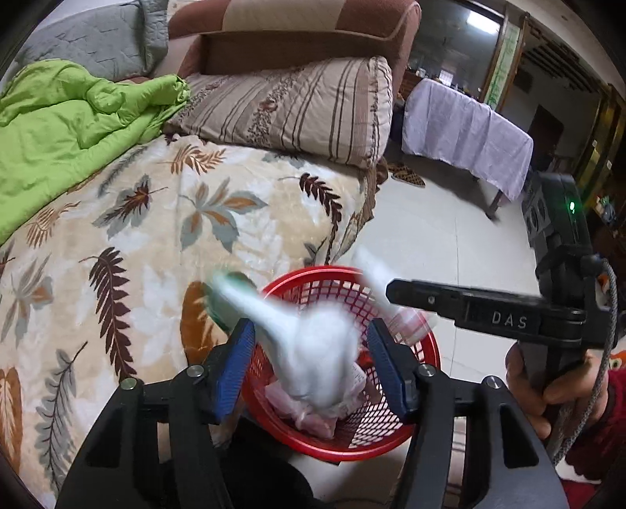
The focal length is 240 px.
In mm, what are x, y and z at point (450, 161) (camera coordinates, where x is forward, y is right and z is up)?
(1468, 1033, 742)

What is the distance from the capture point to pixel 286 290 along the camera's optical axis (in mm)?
260

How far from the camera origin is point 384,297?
187mm

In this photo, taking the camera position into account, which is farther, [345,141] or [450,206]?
[450,206]

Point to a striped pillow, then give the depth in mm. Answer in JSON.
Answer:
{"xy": [297, 109], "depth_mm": 461}

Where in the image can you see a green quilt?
[66, 129]

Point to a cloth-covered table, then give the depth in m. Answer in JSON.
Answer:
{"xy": [465, 132], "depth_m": 1.267}

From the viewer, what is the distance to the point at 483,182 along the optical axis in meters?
2.048

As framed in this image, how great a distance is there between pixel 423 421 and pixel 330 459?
14.0cm

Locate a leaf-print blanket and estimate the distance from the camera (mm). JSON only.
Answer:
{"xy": [164, 235], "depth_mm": 276}

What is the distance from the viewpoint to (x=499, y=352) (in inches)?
28.37

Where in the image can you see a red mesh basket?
(427,351)

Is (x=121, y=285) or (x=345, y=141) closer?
(x=121, y=285)

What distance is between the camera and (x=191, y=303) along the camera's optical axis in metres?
0.225

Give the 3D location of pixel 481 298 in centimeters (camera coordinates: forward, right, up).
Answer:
(10.0, 8.7, -1.9)

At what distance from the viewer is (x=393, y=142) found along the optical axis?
82.98 inches

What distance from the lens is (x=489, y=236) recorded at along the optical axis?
130.4 centimetres

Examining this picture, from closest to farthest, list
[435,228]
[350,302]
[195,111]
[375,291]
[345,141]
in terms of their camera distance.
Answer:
[375,291], [350,302], [345,141], [195,111], [435,228]

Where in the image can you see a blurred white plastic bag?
(313,347)

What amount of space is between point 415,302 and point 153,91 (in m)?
0.728

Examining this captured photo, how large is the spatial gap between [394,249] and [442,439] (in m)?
1.028

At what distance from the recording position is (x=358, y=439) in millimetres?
181

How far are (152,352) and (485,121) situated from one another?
76.90 inches
